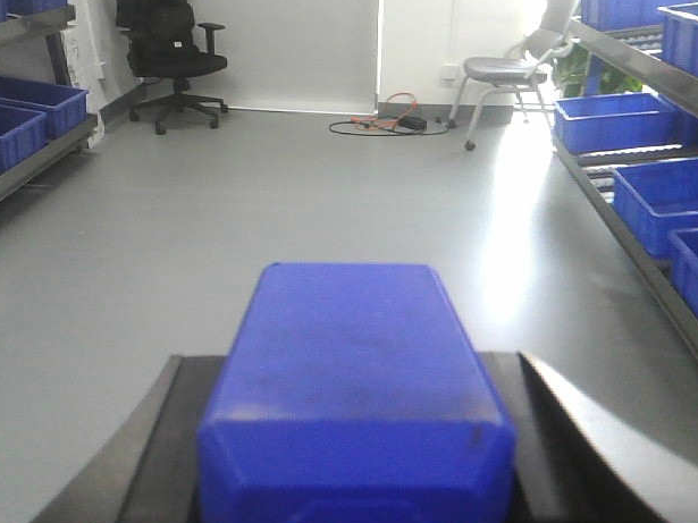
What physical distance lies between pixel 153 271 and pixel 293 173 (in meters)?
1.07

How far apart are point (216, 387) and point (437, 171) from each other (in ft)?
9.82

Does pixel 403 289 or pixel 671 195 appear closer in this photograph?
pixel 403 289

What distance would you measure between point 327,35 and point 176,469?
12.237 feet

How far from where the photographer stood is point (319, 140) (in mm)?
3397

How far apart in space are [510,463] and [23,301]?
2.12 m

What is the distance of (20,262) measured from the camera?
2.10m

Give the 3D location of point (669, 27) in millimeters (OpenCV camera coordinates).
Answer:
(918, -672, 1595)

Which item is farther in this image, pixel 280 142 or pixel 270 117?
pixel 270 117

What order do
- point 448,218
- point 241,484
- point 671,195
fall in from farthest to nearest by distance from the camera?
point 448,218, point 671,195, point 241,484

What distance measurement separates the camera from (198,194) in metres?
2.67

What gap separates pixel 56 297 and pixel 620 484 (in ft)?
6.91

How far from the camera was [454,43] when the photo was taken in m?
3.46

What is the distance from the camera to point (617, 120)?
92.31 inches

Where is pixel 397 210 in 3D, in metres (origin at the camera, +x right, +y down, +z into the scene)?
(0.228, -0.239, 2.609)

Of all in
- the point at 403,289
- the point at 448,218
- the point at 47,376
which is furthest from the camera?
the point at 448,218

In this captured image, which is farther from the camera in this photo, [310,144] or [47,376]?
[310,144]

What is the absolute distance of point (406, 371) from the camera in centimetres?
8.3

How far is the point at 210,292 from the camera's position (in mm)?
1974

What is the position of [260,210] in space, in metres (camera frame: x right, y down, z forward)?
(-0.399, -0.230, 2.520)

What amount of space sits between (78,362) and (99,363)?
0.06 metres

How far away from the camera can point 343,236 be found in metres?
2.35

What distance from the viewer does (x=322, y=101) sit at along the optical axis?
3.62m
